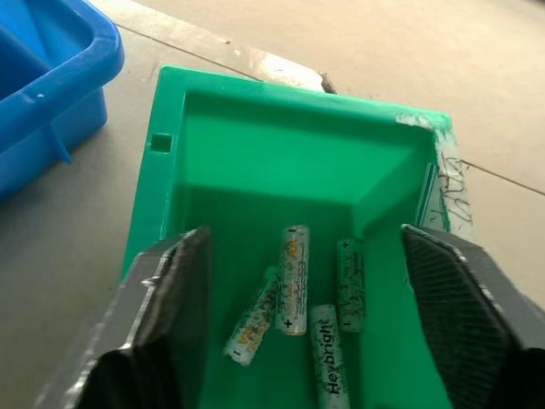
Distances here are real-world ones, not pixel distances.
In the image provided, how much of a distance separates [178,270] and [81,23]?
148 millimetres

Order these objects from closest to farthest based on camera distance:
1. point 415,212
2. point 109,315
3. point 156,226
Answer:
point 109,315, point 156,226, point 415,212

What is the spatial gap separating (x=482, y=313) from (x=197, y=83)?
4.93 inches

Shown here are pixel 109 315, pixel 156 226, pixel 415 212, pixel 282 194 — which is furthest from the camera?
pixel 282 194

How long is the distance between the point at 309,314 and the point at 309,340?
1.3 cm

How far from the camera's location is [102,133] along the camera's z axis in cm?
21.2

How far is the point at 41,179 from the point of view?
191 millimetres

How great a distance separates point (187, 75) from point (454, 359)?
0.132m

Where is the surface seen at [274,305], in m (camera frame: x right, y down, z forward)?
(0.001, 0.050, 0.182)

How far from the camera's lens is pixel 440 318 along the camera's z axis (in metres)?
0.082

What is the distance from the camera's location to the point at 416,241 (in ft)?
0.309

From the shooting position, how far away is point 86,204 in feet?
0.628

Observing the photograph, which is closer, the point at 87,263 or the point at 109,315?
the point at 109,315

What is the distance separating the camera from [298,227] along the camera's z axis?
0.619 ft

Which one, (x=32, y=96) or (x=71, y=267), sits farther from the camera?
(x=71, y=267)

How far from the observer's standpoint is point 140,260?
0.072 metres

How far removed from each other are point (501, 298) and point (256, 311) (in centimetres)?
13.0

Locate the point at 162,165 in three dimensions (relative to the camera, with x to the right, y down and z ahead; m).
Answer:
(-0.040, -0.014, 0.130)

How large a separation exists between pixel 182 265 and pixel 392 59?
299mm

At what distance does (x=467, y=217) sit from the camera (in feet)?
0.473

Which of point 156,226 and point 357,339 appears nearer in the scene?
point 156,226

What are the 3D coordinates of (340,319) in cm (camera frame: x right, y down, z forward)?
(3.6, 6.1, 19.3)

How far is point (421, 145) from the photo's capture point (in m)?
0.166
